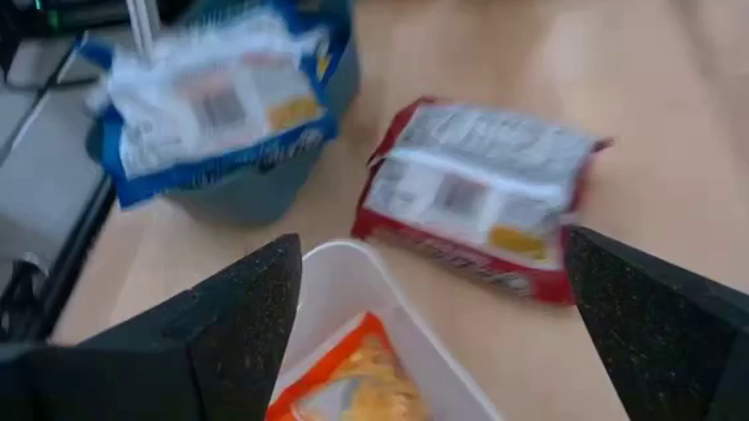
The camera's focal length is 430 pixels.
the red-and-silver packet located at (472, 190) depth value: 0.257m
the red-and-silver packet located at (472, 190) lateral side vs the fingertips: right
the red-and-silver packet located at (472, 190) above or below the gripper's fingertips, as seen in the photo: above
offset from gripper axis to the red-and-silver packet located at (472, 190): 0.039m to the right, 0.040m down
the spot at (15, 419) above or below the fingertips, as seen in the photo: below
